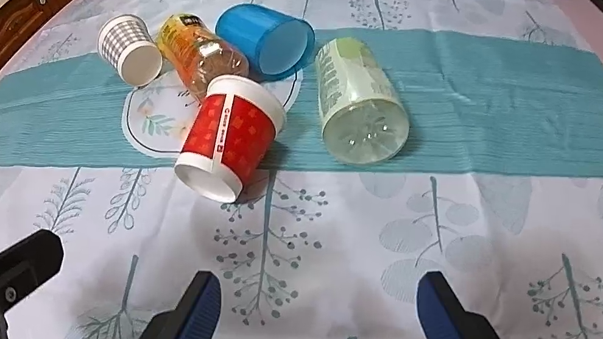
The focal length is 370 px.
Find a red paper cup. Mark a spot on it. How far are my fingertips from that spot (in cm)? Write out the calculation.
Where the fingertips would meet: pixel (322, 282), depth: about 12.9 cm
Red paper cup: pixel (237, 121), depth: about 25.8 cm
Ahead = object depth - fingertip depth = 25.8 - 12.9 = 12.9 cm
Right of the fingertips: about -5.9 cm
Down from the fingertips: about -7.8 cm
Distance = sqrt(ahead^2 + right^2 + down^2) = sqrt(12.9^2 + (-5.9)^2 + (-7.8)^2) = 16.2 cm
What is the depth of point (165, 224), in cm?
27.3
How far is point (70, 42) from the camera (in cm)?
51.7
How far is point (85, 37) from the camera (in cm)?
51.7
